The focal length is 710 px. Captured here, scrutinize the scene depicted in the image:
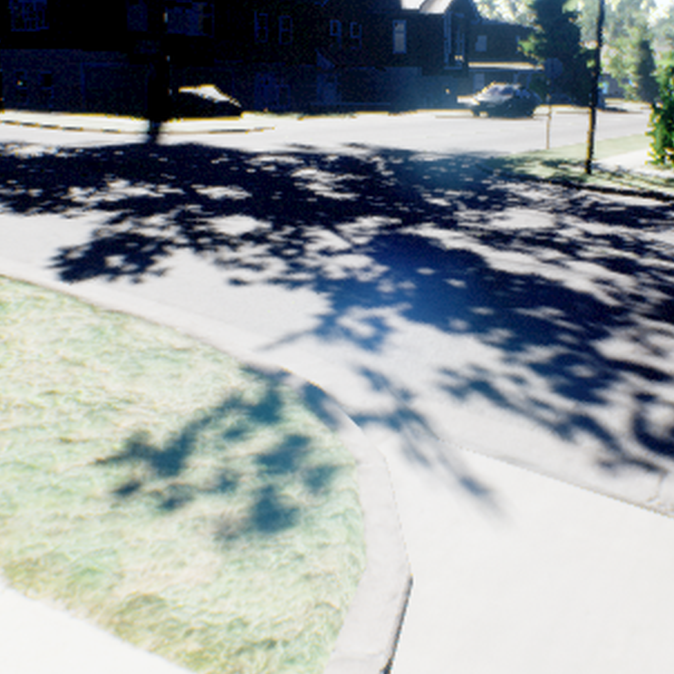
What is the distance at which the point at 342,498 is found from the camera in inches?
121

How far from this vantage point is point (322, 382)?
433cm

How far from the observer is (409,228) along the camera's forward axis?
849cm

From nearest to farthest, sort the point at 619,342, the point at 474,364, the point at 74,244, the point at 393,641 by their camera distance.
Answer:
the point at 393,641
the point at 474,364
the point at 619,342
the point at 74,244

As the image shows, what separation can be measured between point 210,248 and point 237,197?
3.10 m

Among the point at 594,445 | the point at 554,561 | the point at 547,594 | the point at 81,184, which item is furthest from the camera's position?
the point at 81,184

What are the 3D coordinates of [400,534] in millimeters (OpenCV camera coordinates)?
(257, 721, 2843)

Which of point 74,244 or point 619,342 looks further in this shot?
point 74,244

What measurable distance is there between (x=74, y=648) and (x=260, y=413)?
154 centimetres

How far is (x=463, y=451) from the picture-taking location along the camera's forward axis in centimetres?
356

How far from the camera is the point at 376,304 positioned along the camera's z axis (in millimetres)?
5724

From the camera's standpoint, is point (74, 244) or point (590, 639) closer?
point (590, 639)

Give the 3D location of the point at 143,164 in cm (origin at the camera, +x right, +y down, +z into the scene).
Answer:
(-364, -338, 1382)

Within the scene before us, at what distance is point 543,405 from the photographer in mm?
4011

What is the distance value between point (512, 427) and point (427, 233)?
4.81m

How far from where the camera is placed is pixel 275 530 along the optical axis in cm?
290

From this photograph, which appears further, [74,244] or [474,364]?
[74,244]

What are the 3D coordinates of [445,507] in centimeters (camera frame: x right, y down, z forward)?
(47, 69, 311)

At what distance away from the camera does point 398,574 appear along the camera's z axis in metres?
2.64

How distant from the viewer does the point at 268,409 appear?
3836mm

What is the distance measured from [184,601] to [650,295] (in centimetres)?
479

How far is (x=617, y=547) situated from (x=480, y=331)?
2.46 m

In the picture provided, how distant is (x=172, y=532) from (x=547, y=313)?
354 centimetres
